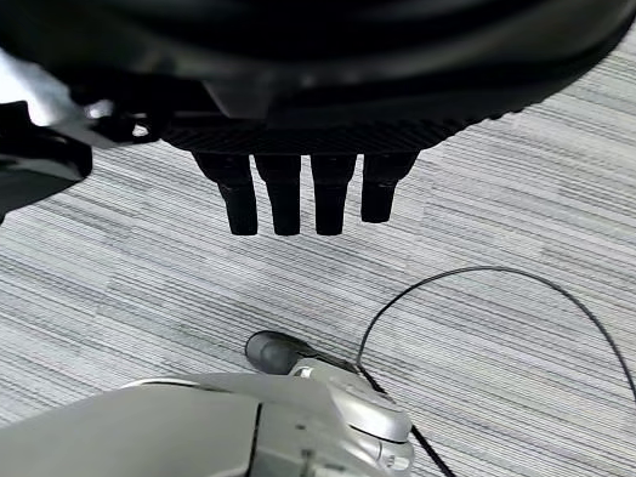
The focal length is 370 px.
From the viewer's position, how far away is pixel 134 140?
0.065m

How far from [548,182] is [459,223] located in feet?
0.502

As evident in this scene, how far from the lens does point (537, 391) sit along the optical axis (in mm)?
557

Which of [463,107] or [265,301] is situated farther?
[265,301]

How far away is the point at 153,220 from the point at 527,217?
25.17 inches

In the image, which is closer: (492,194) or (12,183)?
(12,183)

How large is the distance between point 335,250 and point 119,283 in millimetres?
389

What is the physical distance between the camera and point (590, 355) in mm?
563

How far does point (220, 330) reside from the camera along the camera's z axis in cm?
61.3

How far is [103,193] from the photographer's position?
0.686 metres

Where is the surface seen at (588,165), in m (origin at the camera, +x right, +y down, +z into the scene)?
(0.430, -0.114, 0.610)

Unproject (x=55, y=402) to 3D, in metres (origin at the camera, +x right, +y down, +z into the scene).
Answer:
(-0.445, 0.277, 0.586)

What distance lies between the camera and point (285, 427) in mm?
111

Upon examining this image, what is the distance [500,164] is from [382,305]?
30.0cm

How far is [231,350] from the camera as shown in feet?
1.982

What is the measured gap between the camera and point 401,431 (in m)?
0.262

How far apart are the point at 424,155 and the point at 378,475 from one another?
0.587m

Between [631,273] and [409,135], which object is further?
[631,273]

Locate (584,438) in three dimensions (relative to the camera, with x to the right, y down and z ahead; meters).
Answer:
(0.401, 0.302, 0.542)

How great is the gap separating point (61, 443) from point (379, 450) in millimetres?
219

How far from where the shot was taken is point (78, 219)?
2.211 feet
